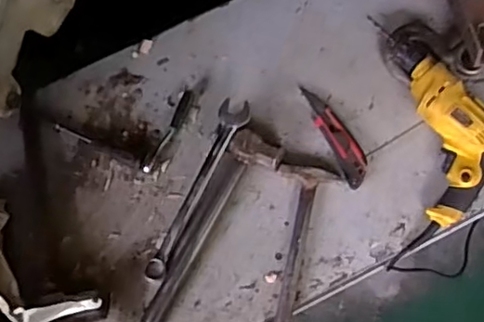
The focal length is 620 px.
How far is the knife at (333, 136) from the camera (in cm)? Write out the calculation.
Edges: (304, 87), (356, 189)
True size across the view ≈ 17.6 cm
Apparent size = √((356 - 304)² + (189 - 87)²) = 114 px
Distance from the camera = focal length × true size / apparent size = 620 × 17.6 / 114 = 95.7 cm
